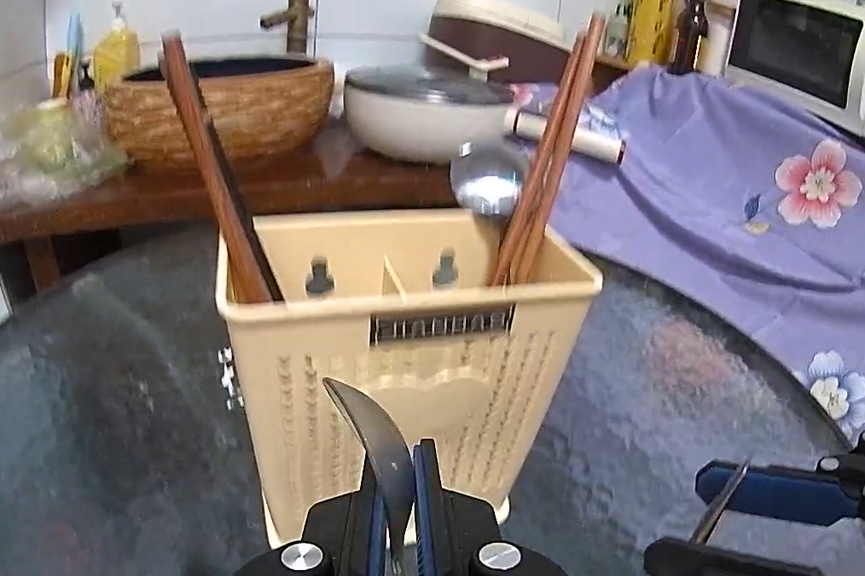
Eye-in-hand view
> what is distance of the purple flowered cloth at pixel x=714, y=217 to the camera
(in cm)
Maybe 72.2 centimeters.
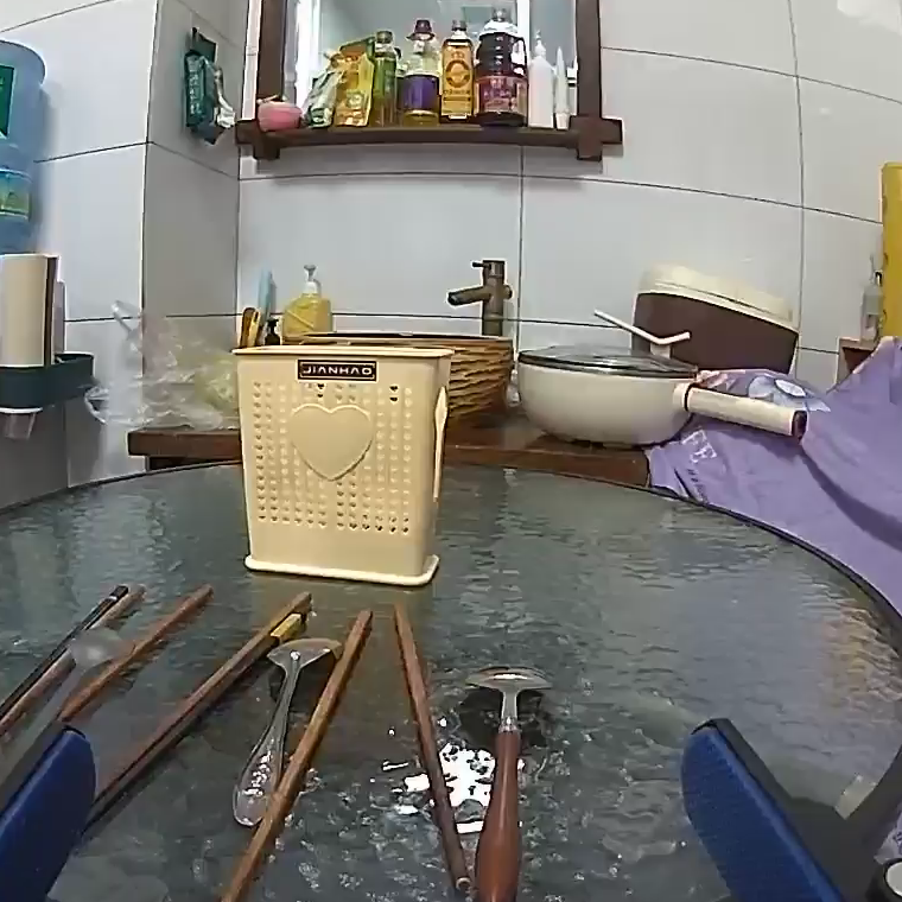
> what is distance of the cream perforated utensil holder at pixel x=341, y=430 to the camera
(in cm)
Maybe 47.4 centimeters.
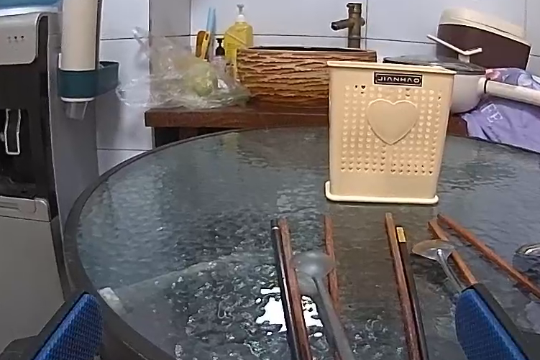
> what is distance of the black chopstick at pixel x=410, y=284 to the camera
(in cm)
Maybe 32.1 centimeters.
